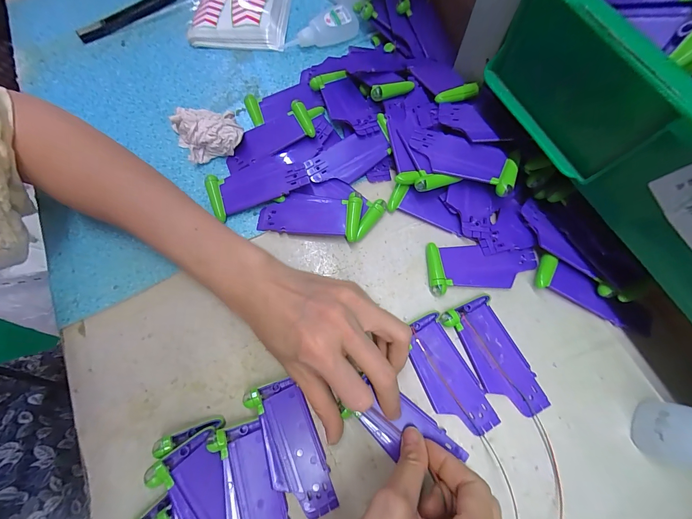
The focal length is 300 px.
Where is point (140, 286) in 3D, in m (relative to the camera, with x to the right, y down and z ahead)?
(-0.173, 0.022, 0.257)

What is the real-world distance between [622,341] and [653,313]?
0.032 m

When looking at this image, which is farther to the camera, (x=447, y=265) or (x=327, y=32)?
(x=327, y=32)

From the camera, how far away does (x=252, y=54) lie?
1.095ft

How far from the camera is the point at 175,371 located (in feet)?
0.776

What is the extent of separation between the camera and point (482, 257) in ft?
0.831

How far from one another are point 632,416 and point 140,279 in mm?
394

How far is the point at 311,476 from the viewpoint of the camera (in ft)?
0.688

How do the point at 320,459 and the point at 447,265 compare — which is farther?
the point at 447,265

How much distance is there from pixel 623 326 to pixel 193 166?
0.390 meters

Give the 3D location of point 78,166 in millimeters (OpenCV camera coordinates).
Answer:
(-192, -67, 218)

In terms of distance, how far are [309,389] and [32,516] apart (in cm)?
24.3

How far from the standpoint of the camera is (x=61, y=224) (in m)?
0.277

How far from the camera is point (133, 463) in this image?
218mm

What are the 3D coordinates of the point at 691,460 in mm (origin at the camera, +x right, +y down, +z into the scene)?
(206, 120, 181)

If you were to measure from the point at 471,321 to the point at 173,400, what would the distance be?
0.236 m

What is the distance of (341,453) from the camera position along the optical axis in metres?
0.217

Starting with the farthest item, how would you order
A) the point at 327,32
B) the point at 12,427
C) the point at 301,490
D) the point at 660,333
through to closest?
the point at 327,32, the point at 12,427, the point at 660,333, the point at 301,490

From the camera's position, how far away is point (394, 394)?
0.631 ft

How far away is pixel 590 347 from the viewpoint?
0.234m

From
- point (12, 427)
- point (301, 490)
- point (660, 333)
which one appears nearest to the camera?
point (301, 490)

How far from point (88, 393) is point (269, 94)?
1.020 feet

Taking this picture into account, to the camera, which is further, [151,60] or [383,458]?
[151,60]
